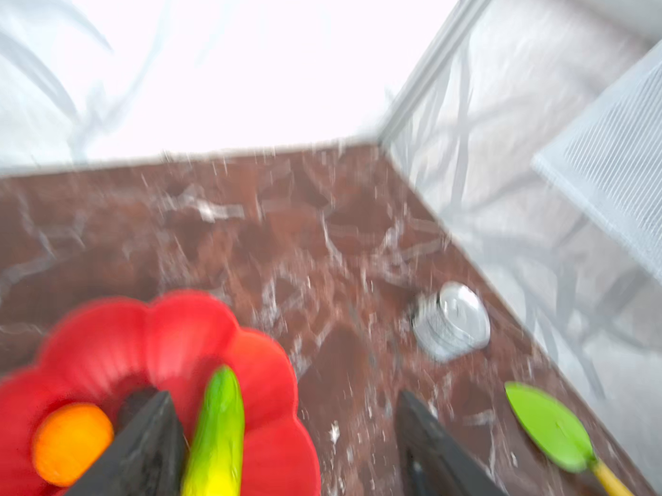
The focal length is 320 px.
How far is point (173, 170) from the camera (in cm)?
46.4
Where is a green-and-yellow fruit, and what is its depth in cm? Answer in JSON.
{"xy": [210, 488], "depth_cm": 23.7}
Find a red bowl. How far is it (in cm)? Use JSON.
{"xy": [121, 345], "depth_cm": 29.0}
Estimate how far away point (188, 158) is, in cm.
48.7
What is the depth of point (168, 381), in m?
0.31
